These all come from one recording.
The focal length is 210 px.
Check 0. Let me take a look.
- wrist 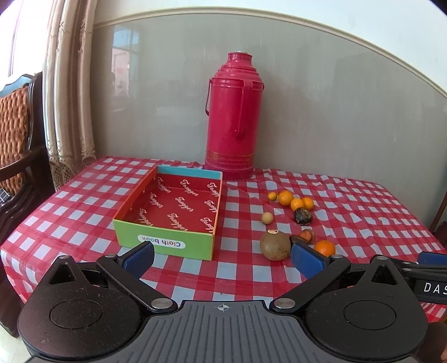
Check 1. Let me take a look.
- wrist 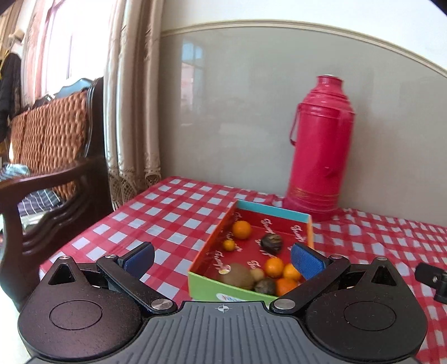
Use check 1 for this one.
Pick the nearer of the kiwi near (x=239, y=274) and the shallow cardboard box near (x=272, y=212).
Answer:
The kiwi
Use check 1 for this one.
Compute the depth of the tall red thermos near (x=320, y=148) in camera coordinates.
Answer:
Roughly 421 mm
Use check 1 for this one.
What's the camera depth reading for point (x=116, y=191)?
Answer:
Roughly 687 mm
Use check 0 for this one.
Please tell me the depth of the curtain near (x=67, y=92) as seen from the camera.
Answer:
Roughly 507 mm
